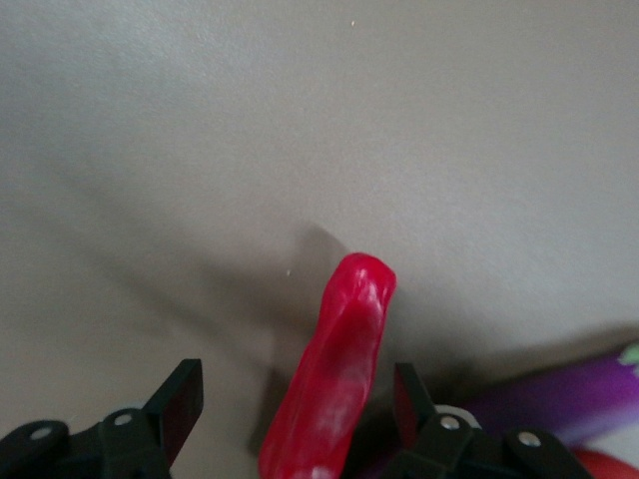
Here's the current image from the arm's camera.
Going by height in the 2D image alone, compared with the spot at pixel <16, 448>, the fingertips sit higher.
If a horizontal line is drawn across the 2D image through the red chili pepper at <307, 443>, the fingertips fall above it.
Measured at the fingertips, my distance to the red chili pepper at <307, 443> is 2.5 cm.
